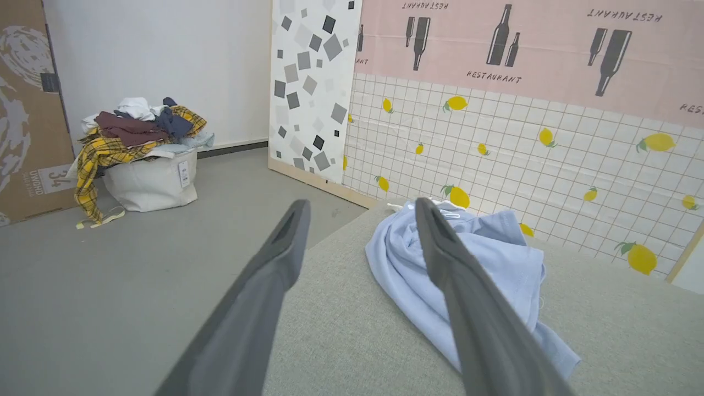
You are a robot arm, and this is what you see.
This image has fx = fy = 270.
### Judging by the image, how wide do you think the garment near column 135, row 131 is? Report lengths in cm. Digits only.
10.3

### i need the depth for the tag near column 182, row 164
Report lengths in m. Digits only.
1.130

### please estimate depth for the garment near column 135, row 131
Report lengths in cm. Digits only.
98.8

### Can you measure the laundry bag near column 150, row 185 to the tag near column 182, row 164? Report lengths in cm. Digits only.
14.9

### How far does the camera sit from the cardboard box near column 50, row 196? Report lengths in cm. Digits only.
103.2

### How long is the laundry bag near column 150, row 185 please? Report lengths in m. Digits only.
0.345

